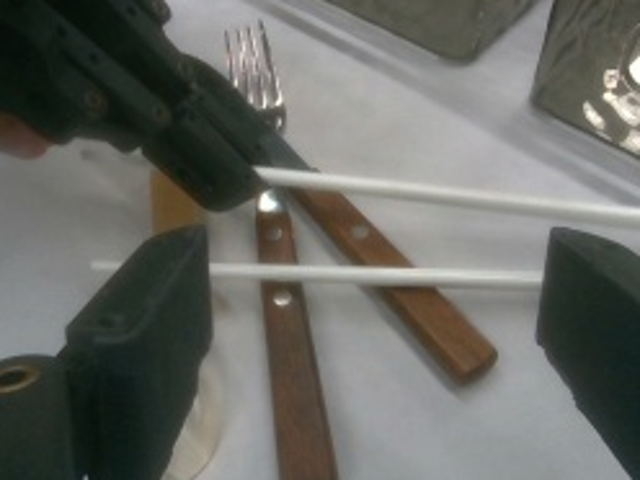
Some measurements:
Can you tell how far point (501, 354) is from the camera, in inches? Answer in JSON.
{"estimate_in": 7.1}
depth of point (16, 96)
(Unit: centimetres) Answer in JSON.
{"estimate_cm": 14.0}
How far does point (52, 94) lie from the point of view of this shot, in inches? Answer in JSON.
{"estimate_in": 5.5}
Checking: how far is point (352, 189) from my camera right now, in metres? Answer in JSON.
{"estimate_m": 0.207}
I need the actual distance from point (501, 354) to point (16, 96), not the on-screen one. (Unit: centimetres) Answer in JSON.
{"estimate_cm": 15.8}
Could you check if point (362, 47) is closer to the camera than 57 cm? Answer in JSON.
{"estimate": true}
